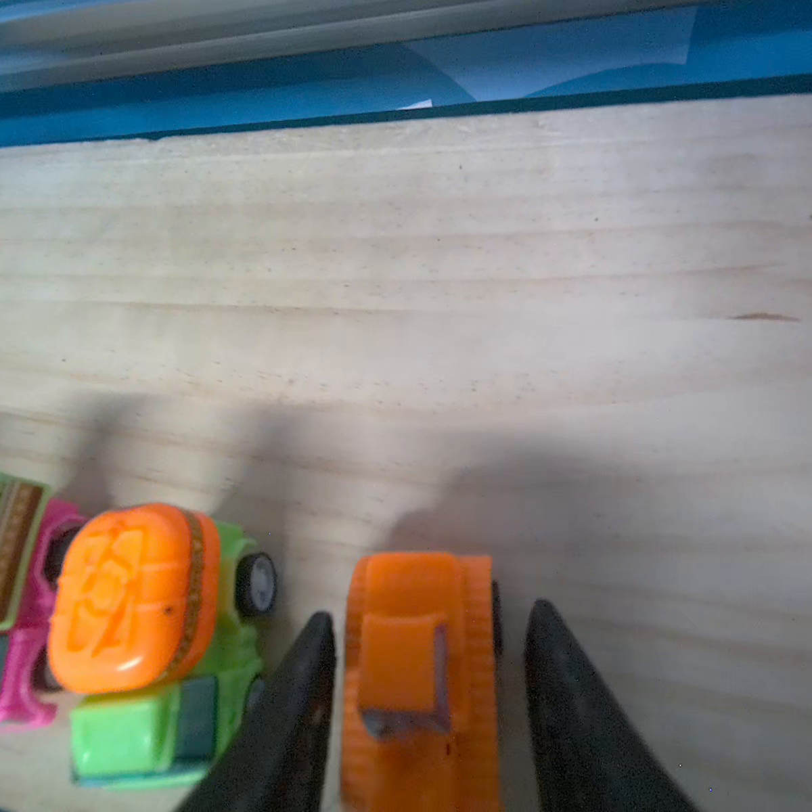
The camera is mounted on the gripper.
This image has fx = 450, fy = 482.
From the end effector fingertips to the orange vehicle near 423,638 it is 2.5 centimetres.
